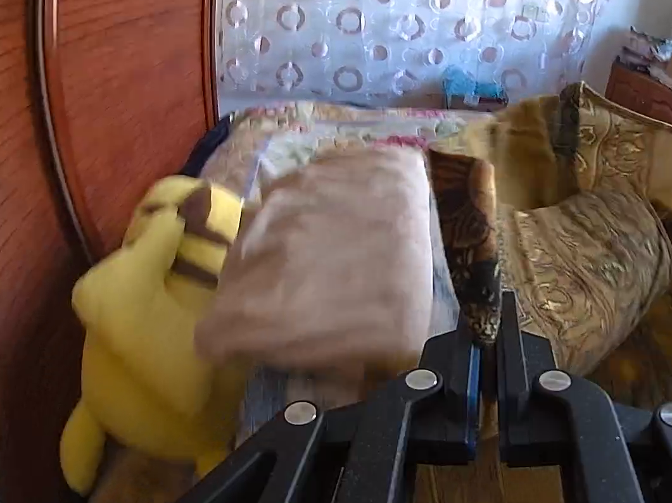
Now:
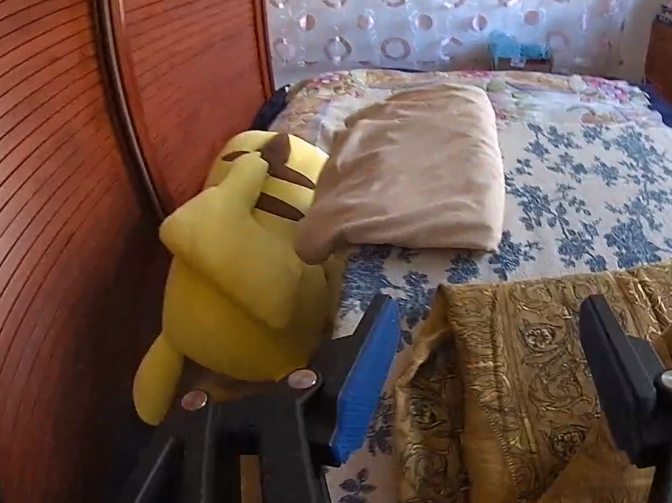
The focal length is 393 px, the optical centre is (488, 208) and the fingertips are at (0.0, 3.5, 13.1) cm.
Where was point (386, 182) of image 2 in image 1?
[292, 283]
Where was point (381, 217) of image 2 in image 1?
[281, 333]
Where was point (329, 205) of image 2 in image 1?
[227, 308]
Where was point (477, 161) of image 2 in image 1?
[399, 260]
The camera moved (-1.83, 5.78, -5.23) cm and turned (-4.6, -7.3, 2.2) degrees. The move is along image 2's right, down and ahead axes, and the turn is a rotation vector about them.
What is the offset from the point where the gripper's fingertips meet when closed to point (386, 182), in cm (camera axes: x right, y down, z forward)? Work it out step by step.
Match in image 1: (292, 283)
Lens distortion: too large to triangulate
Depth by eye ≈ 31.3 cm
Right of the camera ≈ -8.3 cm
Down from the camera ≈ -2.1 cm
From the fingertips = (right, down, depth) - fingertips = (-8.3, -2.1, 31.3) - (0.0, 3.5, 13.1) = (-8.3, -5.6, 18.2) cm
Between the fingers? no
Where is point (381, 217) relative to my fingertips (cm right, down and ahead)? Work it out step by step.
Match in image 1: (281, 333)
Lens distortion: too large to triangulate
Depth by eye ≈ 28.3 cm
Right of the camera ≈ -7.9 cm
Down from the camera ≈ 0.6 cm
From the fingertips = (right, down, depth) - fingertips = (-7.9, 0.6, 28.3) - (0.0, 3.5, 13.1) = (-7.9, -2.9, 15.2) cm
Between the fingers? no
